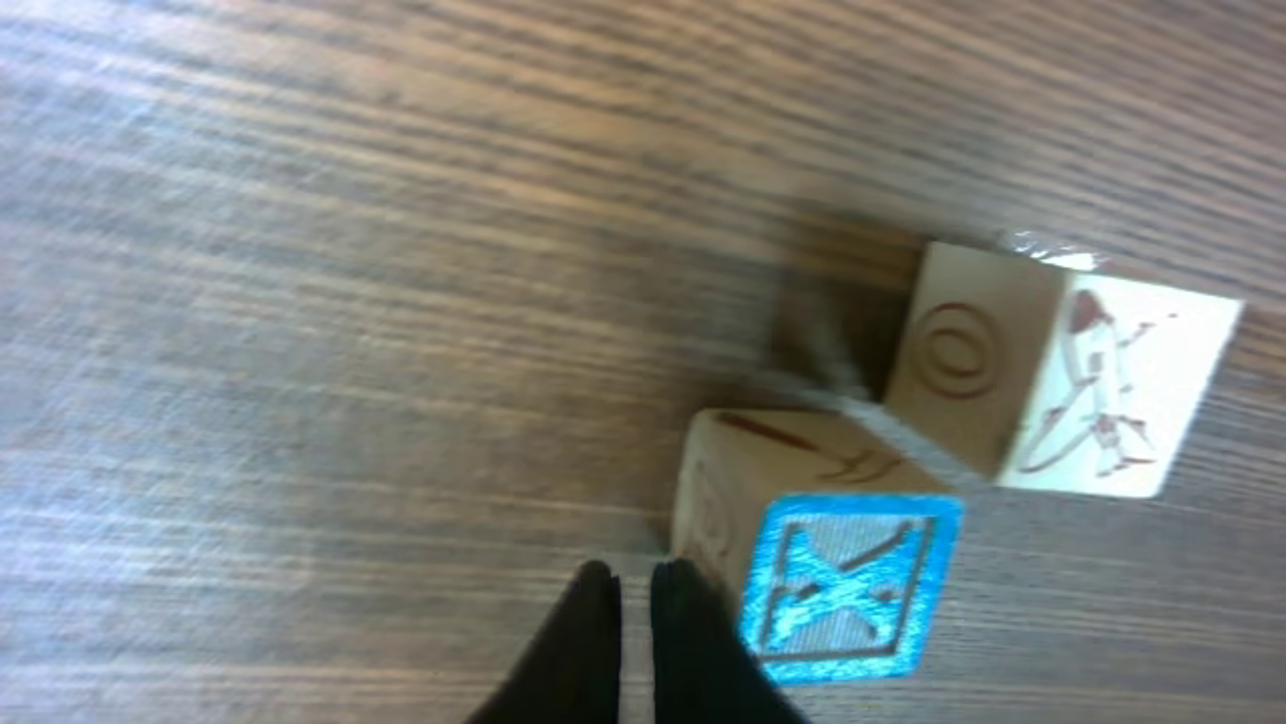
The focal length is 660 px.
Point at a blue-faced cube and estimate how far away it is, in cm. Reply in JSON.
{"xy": [814, 519], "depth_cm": 8.2}
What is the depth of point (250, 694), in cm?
10.6
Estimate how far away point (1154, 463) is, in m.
0.09
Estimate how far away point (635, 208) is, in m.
0.10
